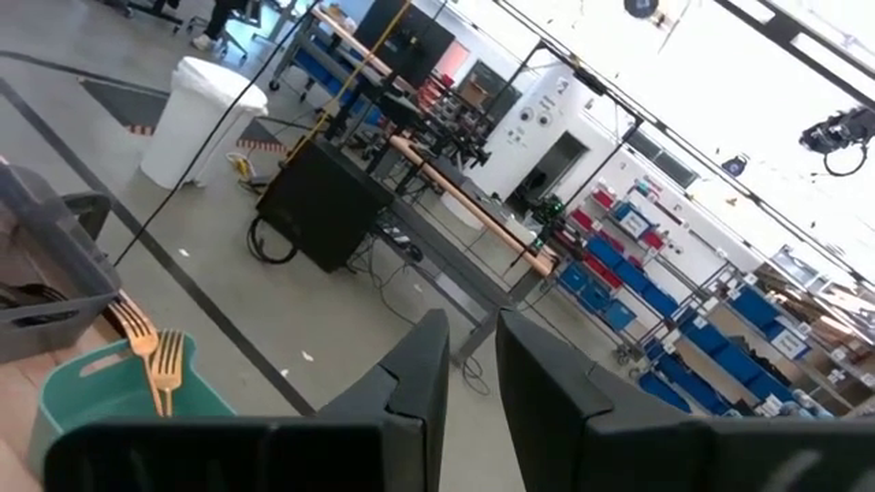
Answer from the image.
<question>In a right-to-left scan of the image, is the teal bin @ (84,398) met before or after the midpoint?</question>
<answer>after</answer>
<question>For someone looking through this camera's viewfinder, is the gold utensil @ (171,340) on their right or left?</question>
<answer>left</answer>
